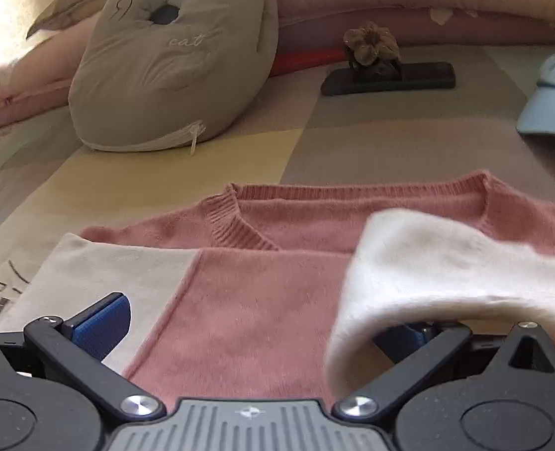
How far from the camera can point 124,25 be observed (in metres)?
0.45

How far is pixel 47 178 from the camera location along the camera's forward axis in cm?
43.9

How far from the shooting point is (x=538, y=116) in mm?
254

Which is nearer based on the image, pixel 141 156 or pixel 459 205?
pixel 459 205

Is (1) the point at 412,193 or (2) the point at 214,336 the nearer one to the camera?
(2) the point at 214,336

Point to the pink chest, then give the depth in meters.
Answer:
(252,309), 0.193 meters

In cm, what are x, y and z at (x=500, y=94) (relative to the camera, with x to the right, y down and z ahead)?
(24.5, -13.8, 33.1)

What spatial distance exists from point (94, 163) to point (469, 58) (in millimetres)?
522

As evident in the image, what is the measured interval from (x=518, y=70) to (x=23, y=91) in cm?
107.0

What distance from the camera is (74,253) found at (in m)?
0.27

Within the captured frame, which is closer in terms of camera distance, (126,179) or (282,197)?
(282,197)

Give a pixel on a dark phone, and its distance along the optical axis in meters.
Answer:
[391, 78], 0.392 meters

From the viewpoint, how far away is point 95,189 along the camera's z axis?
1.218 ft

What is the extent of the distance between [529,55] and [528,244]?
15.94 inches

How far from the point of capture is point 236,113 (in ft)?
1.30

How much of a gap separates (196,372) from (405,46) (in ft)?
1.77

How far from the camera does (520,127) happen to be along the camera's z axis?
0.27 metres

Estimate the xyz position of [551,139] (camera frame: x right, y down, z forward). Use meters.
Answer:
(0.241, -0.071, 0.252)

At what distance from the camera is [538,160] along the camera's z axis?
0.785 feet
